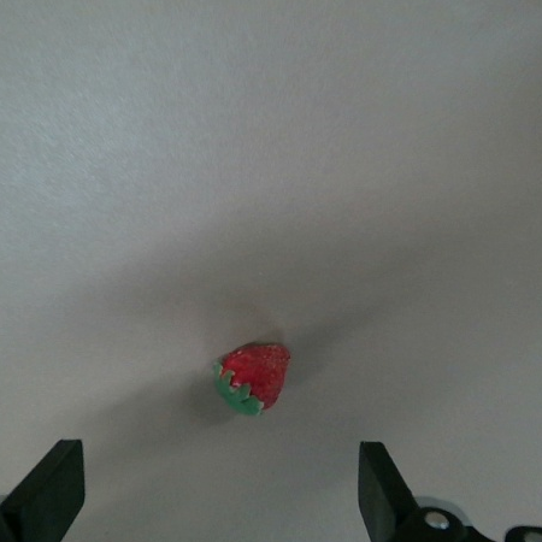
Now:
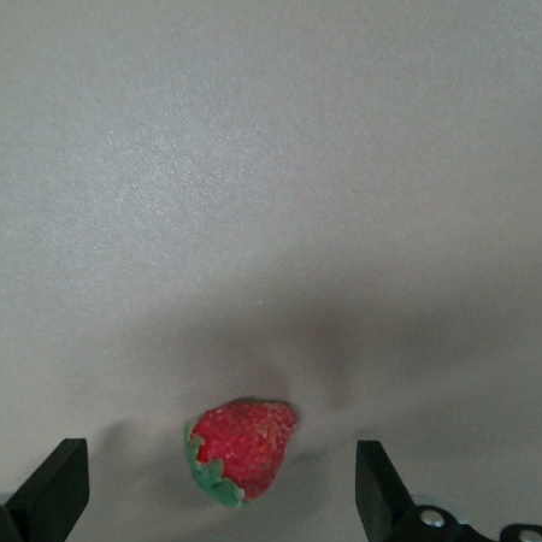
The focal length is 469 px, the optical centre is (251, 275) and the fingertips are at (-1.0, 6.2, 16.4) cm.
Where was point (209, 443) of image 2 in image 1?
[238, 374]
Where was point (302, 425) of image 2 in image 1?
[294, 359]
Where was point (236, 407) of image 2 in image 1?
[250, 349]
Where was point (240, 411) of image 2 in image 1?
[254, 351]
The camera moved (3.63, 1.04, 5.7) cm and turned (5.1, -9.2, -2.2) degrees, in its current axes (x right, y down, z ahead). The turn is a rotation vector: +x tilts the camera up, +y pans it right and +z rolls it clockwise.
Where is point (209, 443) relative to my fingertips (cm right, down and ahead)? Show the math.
In image 1: (238, 374)
Lens distortion: small
Without the rotation = (238, 374) rotated by (-5.1, 9.2, 2.2) degrees = (310, 420)
Parallax in x = 310 - 209 = 101 px
Pixels from centre = 310 - 251 = 59 px
Depth = (focal length * move right - pixels from centre * move ahead) / parallax = (469 * 3.63 - 59 * 5.7) / 101 = (1702.47 - 336.3) / 101 = 1366.17 / 101 = 13.5 cm
Right of the camera = (x - centre x) * depth / focal length = (209 - 251) * 13.5 / 469 = -1.2 cm
Down from the camera = (y - centre y) * depth / focal length = (443 - 275) * 13.5 / 469 = 4.8 cm
From the fingertips = (right, down, depth) - fingertips = (-1.2, 4.8, 13.5) - (-1.0, 6.2, 16.4) = (-0.2, -1.4, -2.9) cm
Is that point where the fingertips would close? maybe
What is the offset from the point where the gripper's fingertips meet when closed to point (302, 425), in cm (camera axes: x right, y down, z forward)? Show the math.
In image 1: (294, 359)
Lens distortion: small
Without the rotation = (294, 359) rotated by (-5.1, 9.2, 2.2) degrees = (369, 409)
Parallax in x = 369 - 302 = 67 px
Pixels from centre = 369 - 251 = 118 px
Depth = (focal length * move right - pixels from centre * move ahead) / parallax = (469 * 3.63 - 118 * 5.7) / 67 = (1702.47 - 672.6) / 67 = 1029.87 / 67 = 15.4 cm
Right of the camera = (x - centre x) * depth / focal length = (302 - 251) * 15.4 / 469 = 1.7 cm
Down from the camera = (y - centre y) * depth / focal length = (425 - 275) * 15.4 / 469 = 4.9 cm
From the fingertips = (right, down, depth) - fingertips = (1.7, 4.9, 15.4) - (-1.0, 6.2, 16.4) = (2.7, -1.3, -1.0) cm
Is that point where the fingertips would close? maybe
